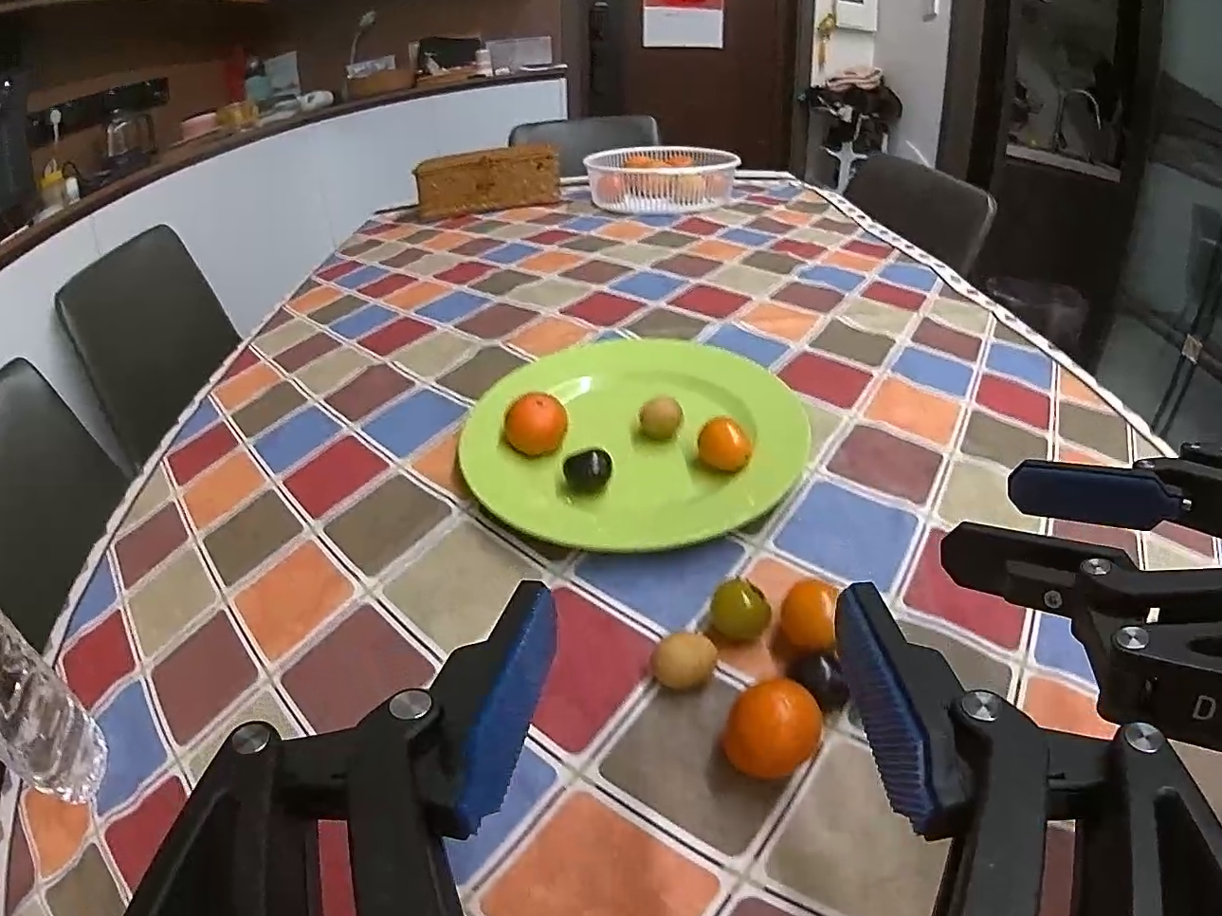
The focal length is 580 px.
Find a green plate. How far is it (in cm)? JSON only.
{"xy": [663, 500], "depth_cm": 33.0}
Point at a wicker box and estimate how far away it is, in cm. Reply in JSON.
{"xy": [500, 178], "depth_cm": 87.7}
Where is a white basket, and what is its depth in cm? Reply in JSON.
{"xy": [700, 187], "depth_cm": 85.0}
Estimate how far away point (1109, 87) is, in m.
2.02
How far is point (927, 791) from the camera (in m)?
0.06
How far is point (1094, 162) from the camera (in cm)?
226.2
